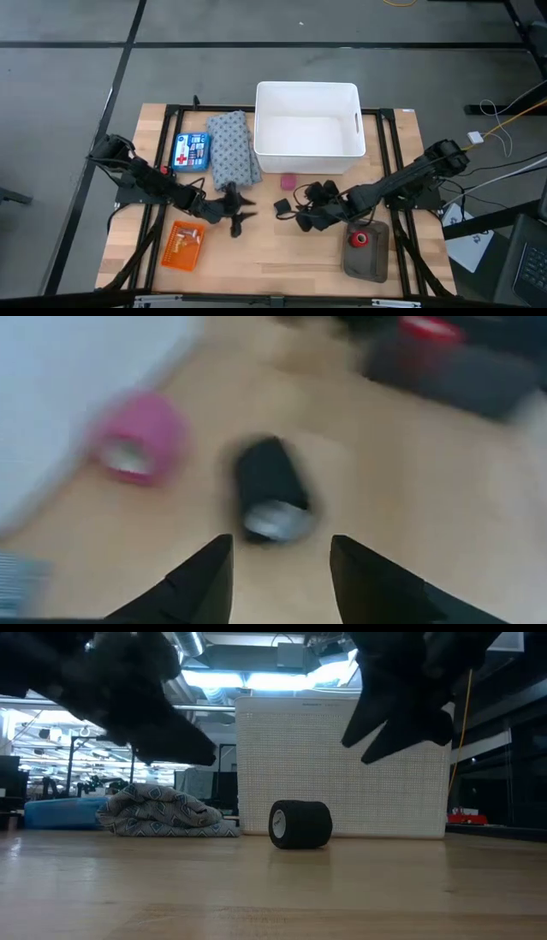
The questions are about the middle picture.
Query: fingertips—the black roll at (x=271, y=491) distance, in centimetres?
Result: 9.7 cm.
